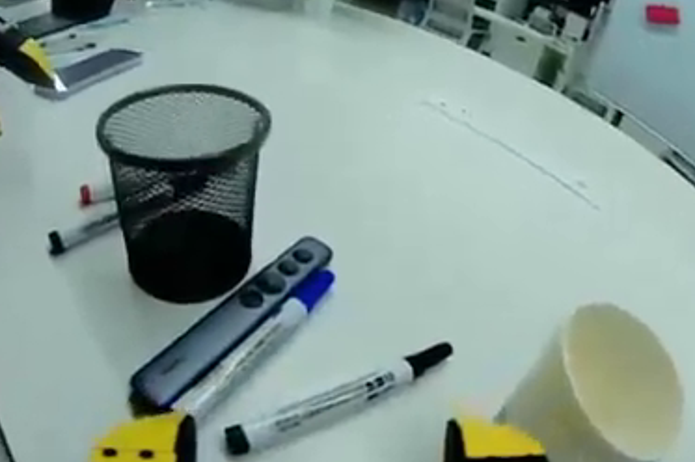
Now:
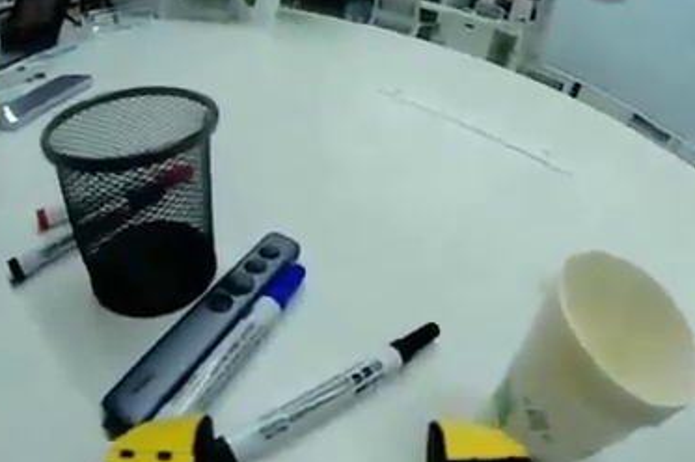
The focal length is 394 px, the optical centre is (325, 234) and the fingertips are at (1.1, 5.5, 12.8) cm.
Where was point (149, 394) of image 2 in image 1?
[176, 377]
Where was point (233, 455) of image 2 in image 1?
[248, 443]
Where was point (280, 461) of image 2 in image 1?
[291, 454]
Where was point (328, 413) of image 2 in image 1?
[339, 415]
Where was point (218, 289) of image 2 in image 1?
[251, 285]
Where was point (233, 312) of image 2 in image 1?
[263, 309]
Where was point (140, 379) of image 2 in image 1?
[169, 361]
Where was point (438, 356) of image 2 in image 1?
[448, 375]
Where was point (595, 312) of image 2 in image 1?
[592, 365]
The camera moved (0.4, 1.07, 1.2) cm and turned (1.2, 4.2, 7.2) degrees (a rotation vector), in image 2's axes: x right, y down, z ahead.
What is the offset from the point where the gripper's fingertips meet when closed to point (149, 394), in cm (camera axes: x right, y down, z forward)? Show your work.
In image 1: (176, 377)
Lens distortion: too large to triangulate
Depth by eye: about 15.1 cm
Right of the camera: about -7.7 cm
Down from the camera: about 7.1 cm
Offset = (right, down, depth) - fingertips = (-7.7, 7.1, 15.1) - (1.1, 5.5, 12.8) = (-8.8, 1.6, 2.3) cm
Would closing now pinch that exact spot? no
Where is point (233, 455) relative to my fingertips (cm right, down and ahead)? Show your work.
In image 1: (248, 443)
Lens distortion: too large to triangulate
Depth by eye: about 13.6 cm
Right of the camera: about -3.6 cm
Down from the camera: about 8.8 cm
Offset = (right, down, depth) - fingertips = (-3.6, 8.8, 13.6) - (1.1, 5.5, 12.8) = (-4.7, 3.3, 0.8) cm
Would closing now pinch that exact spot? no
